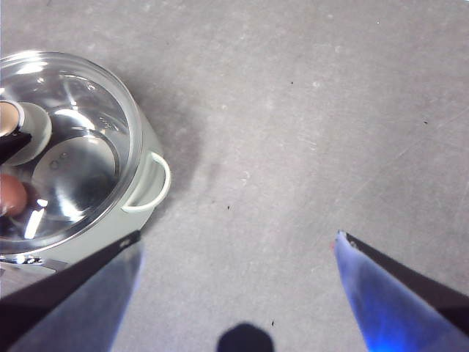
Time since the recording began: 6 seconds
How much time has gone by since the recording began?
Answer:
6 seconds have gone by since the recording began.
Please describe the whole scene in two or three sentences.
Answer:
A round metal-lined pot with a pale outside and a side handle sits at the left on a plain grey surface, with a few rounded items inside it. The gripper's dark fingers reach in from the bottom of the view, and the rest of the surface is mostly bare apart from small specks.
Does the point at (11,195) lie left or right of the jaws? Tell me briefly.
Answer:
Hmm, left.
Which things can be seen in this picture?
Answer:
There is a pot with a handle, a reddish-brown rounded item and a tan and white item inside it, a grey surface, and the gripper's fingers.
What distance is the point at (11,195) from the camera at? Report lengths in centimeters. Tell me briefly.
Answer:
Roughly 39.6 cm.
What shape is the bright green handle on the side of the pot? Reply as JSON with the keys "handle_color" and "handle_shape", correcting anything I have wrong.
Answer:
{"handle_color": "white, not bright green", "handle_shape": "curved loop"}
